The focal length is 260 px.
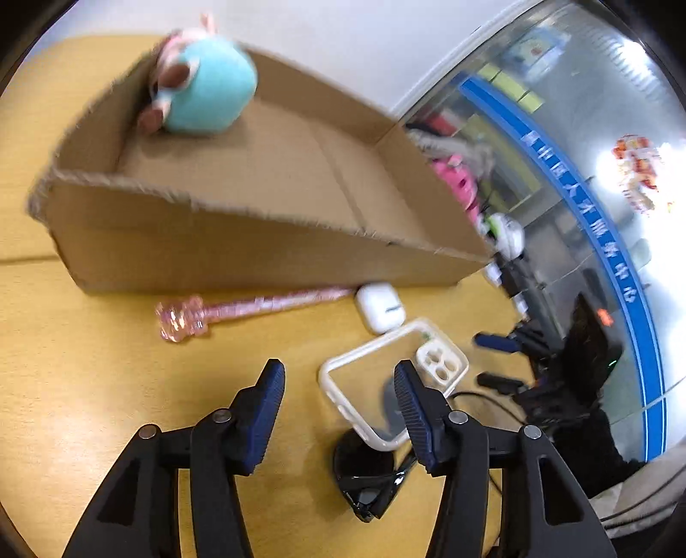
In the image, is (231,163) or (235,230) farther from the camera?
(231,163)

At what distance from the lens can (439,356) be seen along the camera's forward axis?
22.4cm

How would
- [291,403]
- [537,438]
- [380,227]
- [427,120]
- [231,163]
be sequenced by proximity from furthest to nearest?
1. [427,120]
2. [380,227]
3. [231,163]
4. [291,403]
5. [537,438]

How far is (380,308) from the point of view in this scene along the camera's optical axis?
21.8 centimetres

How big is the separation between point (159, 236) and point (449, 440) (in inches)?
4.85

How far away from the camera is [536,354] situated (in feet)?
0.710

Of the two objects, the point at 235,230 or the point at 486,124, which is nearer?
the point at 235,230

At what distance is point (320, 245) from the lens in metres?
0.133

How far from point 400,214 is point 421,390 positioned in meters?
0.337

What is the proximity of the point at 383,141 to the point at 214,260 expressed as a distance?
0.455 meters

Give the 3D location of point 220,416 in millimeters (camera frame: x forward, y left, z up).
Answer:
(72, 38, -39)

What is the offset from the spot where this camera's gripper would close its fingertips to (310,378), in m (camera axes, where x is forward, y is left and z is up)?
(0.038, 0.019, -0.020)

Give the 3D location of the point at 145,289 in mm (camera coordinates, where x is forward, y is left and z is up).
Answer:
(119, 109, 4)

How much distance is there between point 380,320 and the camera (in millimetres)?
214

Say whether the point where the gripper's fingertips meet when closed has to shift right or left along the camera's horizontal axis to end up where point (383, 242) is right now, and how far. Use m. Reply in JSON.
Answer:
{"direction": "right", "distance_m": 0.026}

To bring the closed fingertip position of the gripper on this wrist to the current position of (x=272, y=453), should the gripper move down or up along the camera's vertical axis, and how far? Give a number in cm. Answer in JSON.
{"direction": "down", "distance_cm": 5.5}

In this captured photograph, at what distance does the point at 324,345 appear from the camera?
0.188 m

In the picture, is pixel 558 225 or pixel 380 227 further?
pixel 558 225

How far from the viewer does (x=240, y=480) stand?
4.27 inches

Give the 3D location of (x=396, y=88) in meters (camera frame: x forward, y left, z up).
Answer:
(0.790, -0.226, 0.821)

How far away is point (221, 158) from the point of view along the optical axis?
206 mm

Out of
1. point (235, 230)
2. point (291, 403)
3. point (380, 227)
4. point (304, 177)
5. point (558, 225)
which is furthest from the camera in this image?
point (558, 225)

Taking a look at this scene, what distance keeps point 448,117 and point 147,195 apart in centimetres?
120.9

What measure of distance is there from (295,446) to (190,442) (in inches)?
3.51

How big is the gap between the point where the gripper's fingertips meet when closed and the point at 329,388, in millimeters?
44

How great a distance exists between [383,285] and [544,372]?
204mm

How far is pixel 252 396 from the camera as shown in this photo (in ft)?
0.280
